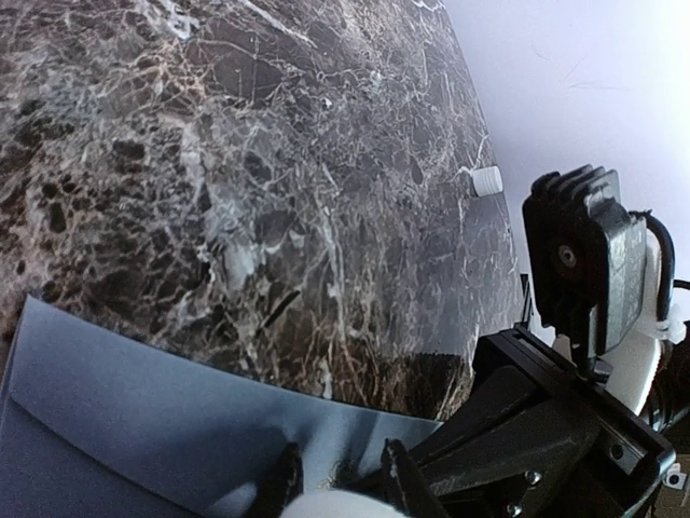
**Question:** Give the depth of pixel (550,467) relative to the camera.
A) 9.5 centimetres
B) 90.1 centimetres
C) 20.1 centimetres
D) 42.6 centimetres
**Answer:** A

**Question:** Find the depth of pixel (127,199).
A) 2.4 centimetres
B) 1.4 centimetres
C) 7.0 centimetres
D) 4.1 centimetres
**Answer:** C

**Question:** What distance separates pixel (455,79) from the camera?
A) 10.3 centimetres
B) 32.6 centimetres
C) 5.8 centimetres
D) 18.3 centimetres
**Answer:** B

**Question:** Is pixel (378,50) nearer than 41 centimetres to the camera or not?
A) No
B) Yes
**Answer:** B

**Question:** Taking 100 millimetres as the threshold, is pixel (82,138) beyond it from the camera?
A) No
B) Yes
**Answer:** A

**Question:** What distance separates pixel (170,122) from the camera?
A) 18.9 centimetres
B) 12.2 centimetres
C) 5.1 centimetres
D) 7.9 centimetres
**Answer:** D

